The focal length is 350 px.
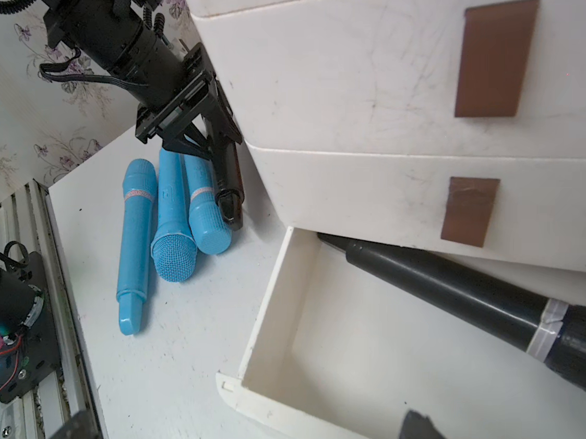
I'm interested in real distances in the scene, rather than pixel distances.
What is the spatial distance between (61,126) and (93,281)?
1.131 ft

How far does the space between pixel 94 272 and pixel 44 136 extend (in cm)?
32.7

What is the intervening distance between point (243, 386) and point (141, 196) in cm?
28.4

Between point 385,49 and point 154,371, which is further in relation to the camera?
point 154,371

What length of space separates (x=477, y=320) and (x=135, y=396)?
0.929ft

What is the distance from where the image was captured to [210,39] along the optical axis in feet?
0.565

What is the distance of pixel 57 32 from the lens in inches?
9.80

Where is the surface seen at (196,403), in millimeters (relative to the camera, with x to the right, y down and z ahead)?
(-82, 147, 286)

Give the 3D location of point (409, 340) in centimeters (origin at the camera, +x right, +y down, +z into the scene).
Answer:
(8.5, 8.5, 27.6)

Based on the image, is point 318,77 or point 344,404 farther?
point 344,404

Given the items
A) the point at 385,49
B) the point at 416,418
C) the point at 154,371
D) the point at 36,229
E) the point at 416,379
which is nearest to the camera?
the point at 416,418

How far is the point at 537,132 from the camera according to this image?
0.157 metres

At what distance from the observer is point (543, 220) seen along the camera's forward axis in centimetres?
19.2

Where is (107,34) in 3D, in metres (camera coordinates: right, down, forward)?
(-0.146, -0.136, 0.262)

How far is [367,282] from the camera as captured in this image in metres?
0.311

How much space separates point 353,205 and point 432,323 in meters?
0.116

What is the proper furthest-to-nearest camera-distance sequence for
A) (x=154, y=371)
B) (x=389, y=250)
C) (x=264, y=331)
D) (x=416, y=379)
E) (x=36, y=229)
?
(x=36, y=229)
(x=154, y=371)
(x=389, y=250)
(x=416, y=379)
(x=264, y=331)

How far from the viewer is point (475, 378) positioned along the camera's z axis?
254 mm

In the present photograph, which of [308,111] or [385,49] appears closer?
[385,49]

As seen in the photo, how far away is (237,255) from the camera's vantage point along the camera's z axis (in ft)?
1.212

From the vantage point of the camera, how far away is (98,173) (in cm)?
53.9

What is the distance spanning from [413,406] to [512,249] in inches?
4.59

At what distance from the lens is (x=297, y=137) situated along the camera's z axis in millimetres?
203
